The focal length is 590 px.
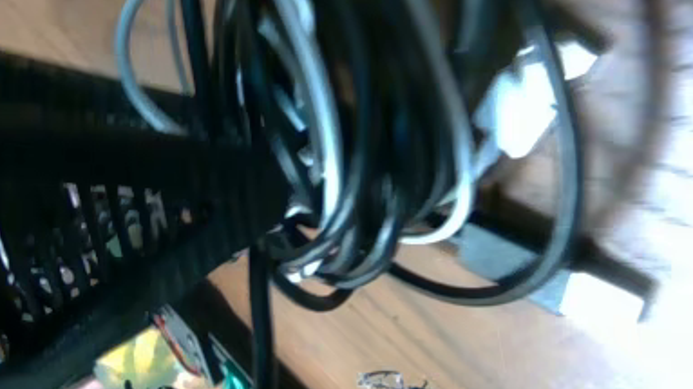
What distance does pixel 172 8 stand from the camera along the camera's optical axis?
23.0cm

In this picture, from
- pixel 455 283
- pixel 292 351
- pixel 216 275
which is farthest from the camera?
pixel 216 275

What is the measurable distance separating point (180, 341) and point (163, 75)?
21.3cm

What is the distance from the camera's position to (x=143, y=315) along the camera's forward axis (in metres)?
0.111

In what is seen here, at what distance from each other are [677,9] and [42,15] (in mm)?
423

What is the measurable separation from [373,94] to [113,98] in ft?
0.222

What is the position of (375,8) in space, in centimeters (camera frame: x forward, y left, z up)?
(11.9, -0.5, 3.6)

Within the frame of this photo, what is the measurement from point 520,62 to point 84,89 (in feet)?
0.324

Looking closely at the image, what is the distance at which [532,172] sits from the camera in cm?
13.1

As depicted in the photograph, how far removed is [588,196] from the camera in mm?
123

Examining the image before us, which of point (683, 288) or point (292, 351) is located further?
point (292, 351)

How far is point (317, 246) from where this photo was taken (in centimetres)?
12.9

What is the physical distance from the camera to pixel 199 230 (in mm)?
116

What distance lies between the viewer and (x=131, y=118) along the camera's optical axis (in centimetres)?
14.2

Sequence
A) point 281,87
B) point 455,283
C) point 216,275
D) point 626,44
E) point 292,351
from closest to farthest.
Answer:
point 626,44
point 281,87
point 455,283
point 292,351
point 216,275

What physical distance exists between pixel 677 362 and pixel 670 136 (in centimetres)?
4.9

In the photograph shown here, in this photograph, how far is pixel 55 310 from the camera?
0.339 feet

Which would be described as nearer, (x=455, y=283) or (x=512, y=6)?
(x=512, y=6)

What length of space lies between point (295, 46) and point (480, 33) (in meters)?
0.037

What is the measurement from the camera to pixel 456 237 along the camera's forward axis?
0.158 metres

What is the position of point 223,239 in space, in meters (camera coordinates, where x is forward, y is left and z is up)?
(0.119, 0.026, -0.009)

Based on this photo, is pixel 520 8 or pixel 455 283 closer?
pixel 520 8

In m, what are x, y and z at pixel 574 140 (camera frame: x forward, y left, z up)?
(0.116, -0.041, 0.010)
